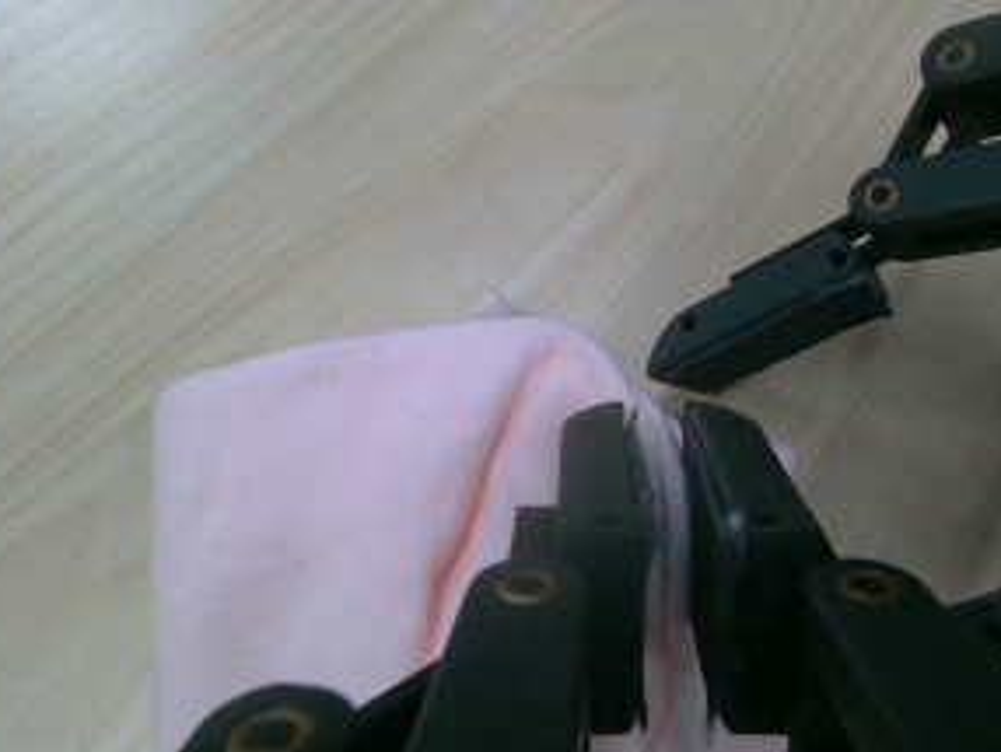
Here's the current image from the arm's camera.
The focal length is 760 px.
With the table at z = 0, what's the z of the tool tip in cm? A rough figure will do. 4 cm
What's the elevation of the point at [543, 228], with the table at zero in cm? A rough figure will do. 0 cm
